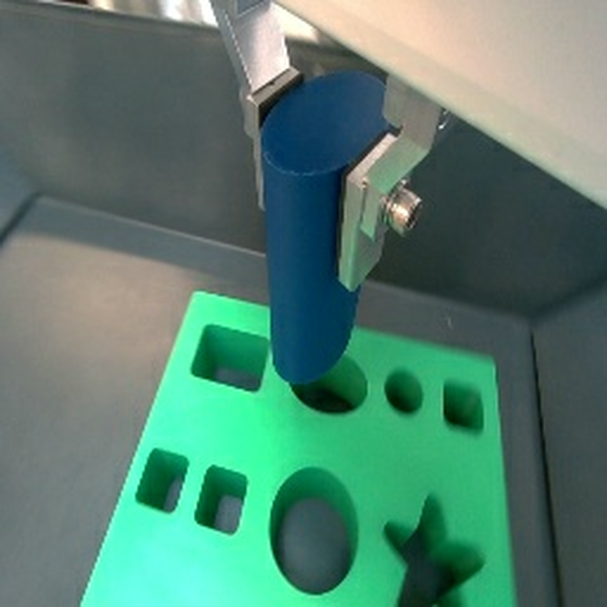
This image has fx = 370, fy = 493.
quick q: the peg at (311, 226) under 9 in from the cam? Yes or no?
Yes
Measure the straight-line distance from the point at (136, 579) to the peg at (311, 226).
Taking depth into account, the point at (136, 579) and the peg at (311, 226) are 7.3 in apart.
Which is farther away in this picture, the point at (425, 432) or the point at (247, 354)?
Comparing the point at (247, 354) and the point at (425, 432), the more distant object is the point at (247, 354).
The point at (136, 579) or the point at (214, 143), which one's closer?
Out of the point at (214, 143) and the point at (136, 579), closest to the camera is the point at (136, 579).
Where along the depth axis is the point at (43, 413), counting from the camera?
The estimated depth of the point at (43, 413) from the camera is 11.9 in.
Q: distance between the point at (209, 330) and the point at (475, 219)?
From the point at (209, 330) to the point at (475, 219) it is 8.9 in.
